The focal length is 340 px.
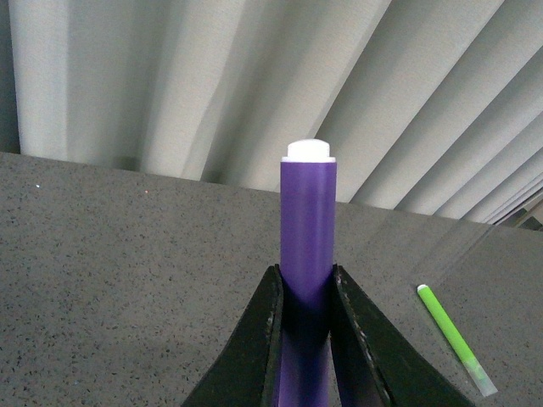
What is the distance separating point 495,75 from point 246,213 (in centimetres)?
37.9

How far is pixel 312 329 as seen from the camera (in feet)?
0.289

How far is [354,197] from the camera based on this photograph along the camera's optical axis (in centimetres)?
58.6

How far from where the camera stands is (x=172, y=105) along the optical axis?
1.207 feet

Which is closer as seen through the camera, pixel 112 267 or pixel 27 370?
pixel 27 370

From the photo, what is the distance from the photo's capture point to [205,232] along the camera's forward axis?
0.374m

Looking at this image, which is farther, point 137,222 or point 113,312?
point 137,222

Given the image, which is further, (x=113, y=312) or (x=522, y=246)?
(x=522, y=246)

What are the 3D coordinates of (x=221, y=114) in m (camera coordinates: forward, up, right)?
(0.394, 0.109, -0.059)

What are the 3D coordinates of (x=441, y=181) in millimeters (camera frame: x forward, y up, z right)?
(607, 48, 306)

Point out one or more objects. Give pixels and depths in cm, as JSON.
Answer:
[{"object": "purple pen", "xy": [307, 220], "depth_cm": 8.5}]

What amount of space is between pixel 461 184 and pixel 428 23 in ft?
1.093

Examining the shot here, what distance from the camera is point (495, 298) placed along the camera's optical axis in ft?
1.722

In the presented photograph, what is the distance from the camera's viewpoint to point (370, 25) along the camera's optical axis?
0.355 metres

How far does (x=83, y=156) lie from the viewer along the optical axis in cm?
37.9

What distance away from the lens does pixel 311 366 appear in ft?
0.295

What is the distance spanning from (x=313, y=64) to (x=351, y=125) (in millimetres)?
121

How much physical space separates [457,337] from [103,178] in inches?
17.70
